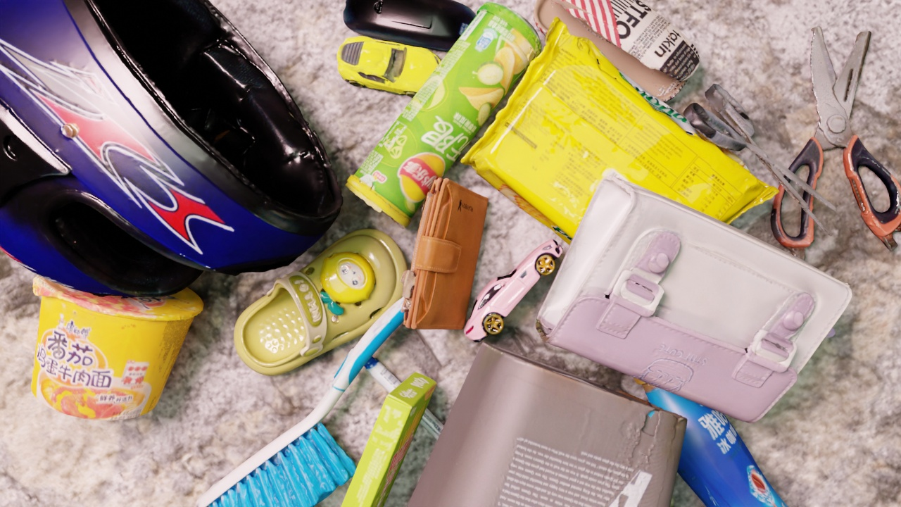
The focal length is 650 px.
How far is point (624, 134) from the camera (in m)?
0.55
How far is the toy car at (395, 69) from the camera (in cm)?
63.2
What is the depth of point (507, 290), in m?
0.58
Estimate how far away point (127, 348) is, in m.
0.54
